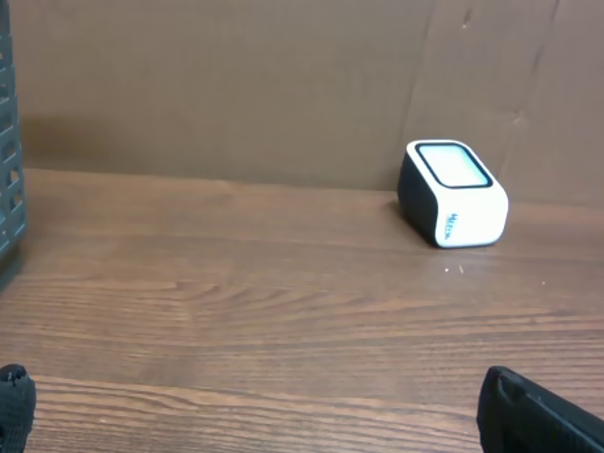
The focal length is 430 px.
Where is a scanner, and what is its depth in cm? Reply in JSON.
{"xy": [454, 194], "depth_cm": 46.2}
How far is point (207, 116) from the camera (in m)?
0.59
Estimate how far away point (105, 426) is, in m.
0.27
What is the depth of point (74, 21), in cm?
54.2
